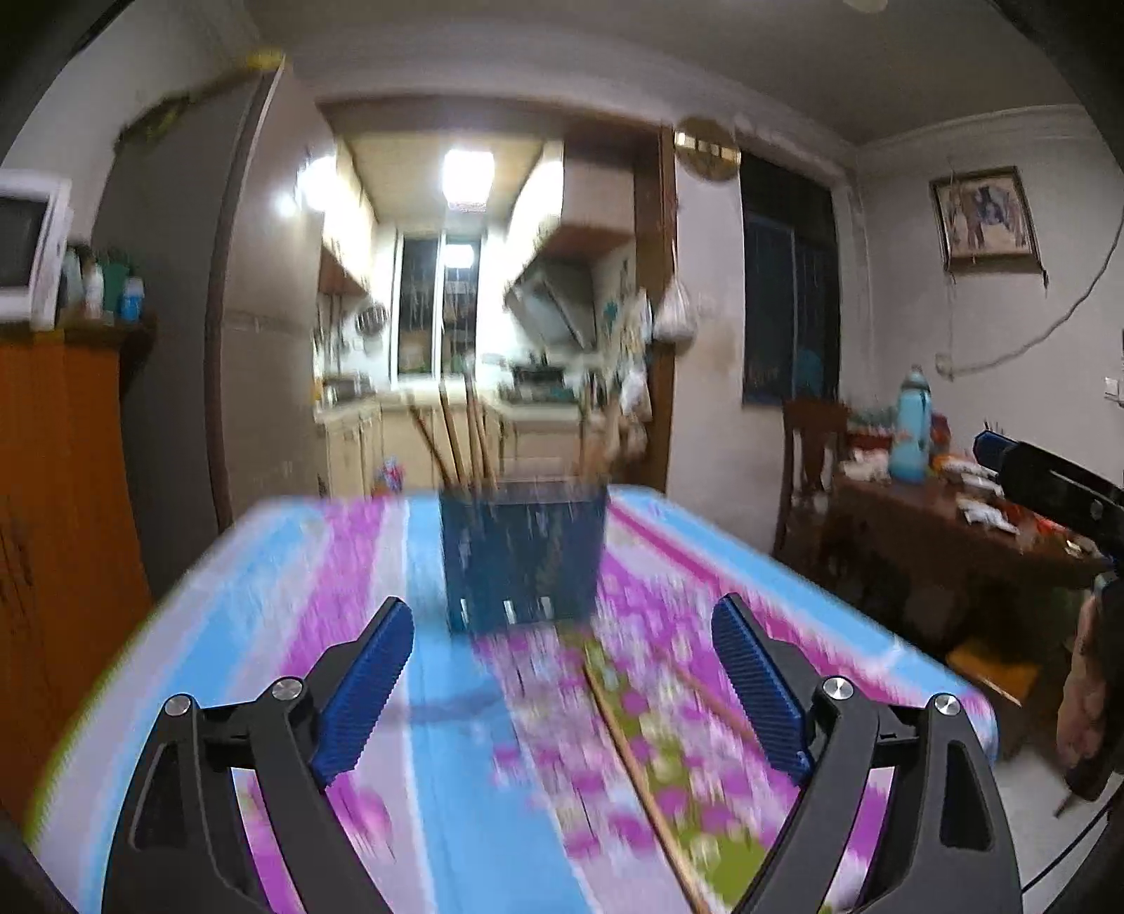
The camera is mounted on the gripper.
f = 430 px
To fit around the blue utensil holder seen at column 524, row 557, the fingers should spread 0.140 m.
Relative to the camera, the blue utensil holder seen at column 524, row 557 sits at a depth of 0.354 m.
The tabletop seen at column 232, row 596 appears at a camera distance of 0.369 m.
